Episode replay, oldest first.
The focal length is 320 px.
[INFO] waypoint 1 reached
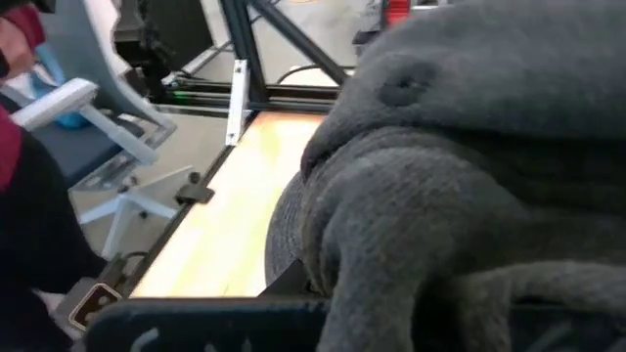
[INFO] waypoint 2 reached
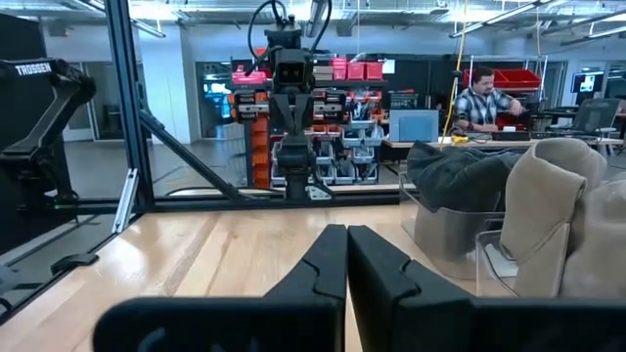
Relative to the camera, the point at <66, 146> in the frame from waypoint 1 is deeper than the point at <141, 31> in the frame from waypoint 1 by 54.1 cm.
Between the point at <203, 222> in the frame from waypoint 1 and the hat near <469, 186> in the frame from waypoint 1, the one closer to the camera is the hat near <469, 186> in the frame from waypoint 1.
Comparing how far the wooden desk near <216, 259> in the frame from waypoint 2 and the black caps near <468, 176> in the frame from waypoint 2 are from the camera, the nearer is the black caps.
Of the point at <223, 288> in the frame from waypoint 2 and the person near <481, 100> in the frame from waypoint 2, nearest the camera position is the point at <223, 288> in the frame from waypoint 2.
